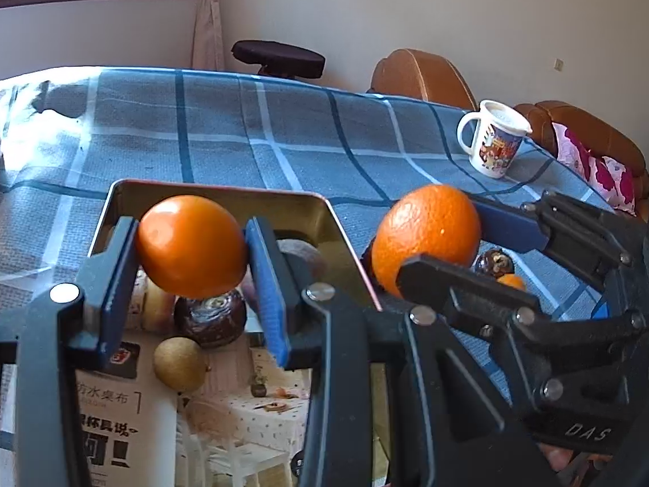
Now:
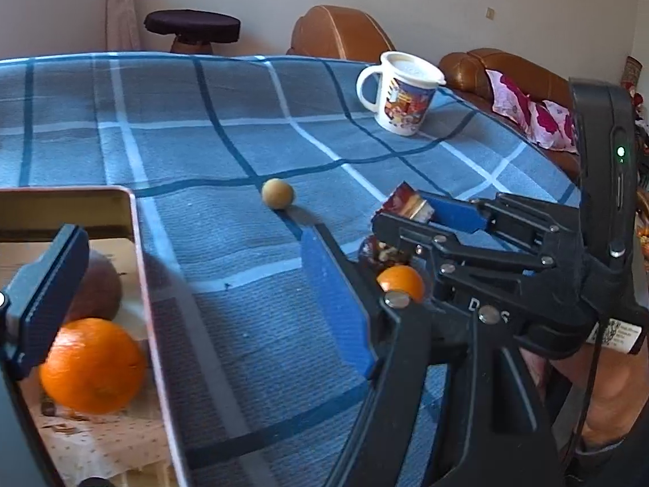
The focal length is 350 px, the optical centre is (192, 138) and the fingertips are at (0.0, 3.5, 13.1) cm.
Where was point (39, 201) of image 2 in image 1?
[239, 201]
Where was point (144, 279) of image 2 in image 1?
[363, 273]
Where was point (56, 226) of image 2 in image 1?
[244, 226]
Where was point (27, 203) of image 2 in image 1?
[225, 202]
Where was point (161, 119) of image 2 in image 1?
[302, 142]
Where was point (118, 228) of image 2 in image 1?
[297, 232]
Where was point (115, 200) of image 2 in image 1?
[303, 206]
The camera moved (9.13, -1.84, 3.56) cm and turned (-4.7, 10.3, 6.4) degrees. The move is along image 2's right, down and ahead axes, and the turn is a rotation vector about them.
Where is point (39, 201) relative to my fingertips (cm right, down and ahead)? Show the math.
In image 1: (239, 201)
Lens distortion: too large to triangulate
Estimated depth: about 20.9 cm
Right of the camera: about -10.0 cm
Down from the camera: about 4.1 cm
From the fingertips = (right, down, depth) - fingertips = (-10.0, 4.1, 20.9) - (0.0, 3.5, 13.1) = (-10.0, 0.6, 7.8) cm
Between the fingers? no
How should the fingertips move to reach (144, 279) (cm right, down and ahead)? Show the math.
In image 1: (363, 273)
Lens distortion: too large to triangulate
Estimated depth: about 15.9 cm
Right of the camera: about -2.4 cm
Down from the camera: about 6.8 cm
From the fingertips = (right, down, depth) - fingertips = (-2.4, 6.8, 15.9) - (0.0, 3.5, 13.1) = (-2.4, 3.3, 2.8) cm
Between the fingers? no
